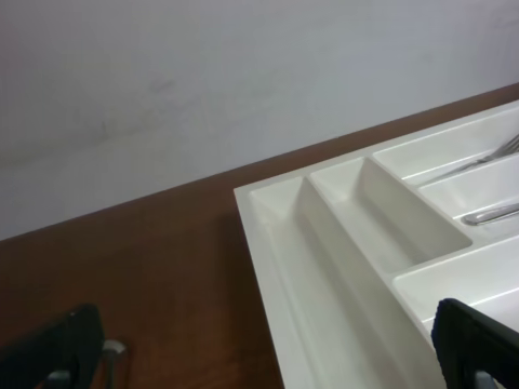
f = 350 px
The sideways correction needed to align the end effector with the tray at (349, 277) is 2.9 inches to the right.
In the gripper's forward direction, the gap from the tips to the tray at (349, 277) measures 7.3 inches.
